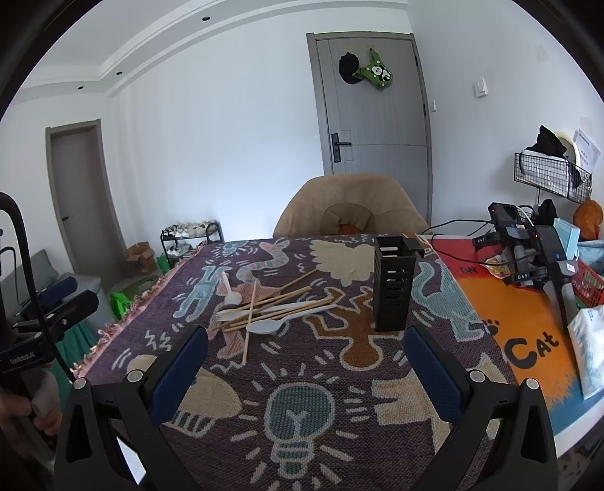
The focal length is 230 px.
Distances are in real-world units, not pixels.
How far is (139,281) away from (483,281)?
9.599 feet

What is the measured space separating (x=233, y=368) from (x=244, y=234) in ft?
6.311

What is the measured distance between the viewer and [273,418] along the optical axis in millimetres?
217

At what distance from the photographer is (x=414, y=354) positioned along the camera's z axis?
9.3cm

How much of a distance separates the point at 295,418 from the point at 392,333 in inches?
7.30

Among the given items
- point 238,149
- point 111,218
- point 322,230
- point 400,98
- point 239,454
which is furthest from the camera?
point 111,218

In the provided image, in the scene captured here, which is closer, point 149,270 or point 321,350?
point 321,350

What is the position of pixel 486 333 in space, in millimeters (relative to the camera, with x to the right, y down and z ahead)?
(269, 110, 258)

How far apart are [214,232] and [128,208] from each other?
54.11 inches

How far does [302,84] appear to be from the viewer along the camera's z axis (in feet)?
4.698

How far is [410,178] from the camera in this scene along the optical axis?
165.4 centimetres

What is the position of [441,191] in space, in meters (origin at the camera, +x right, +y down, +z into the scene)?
(0.995, -0.500, 1.442)

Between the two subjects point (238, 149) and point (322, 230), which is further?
point (238, 149)

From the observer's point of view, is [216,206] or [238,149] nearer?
[238,149]

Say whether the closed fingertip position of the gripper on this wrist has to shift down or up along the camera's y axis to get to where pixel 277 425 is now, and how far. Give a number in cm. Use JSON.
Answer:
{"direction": "down", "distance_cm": 14.5}

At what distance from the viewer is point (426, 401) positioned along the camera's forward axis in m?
0.203

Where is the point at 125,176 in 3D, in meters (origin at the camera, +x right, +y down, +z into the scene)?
(-2.089, -0.973, 1.966)

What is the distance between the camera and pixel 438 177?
4.834 ft

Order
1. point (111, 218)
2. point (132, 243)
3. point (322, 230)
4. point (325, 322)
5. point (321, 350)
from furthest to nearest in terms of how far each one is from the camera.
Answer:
point (132, 243)
point (111, 218)
point (322, 230)
point (325, 322)
point (321, 350)

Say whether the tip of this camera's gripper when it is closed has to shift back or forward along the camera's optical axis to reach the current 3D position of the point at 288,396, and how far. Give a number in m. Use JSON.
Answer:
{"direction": "forward", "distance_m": 0.115}

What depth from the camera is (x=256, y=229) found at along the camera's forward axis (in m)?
2.068

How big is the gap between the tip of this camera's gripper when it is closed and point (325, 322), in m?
0.242

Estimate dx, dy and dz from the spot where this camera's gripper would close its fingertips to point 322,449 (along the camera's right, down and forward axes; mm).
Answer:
(16, 155, 49)

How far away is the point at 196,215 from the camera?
6.859 ft

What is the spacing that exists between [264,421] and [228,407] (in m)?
0.051

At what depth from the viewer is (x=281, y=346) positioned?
1.060 ft

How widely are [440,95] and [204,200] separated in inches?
84.77
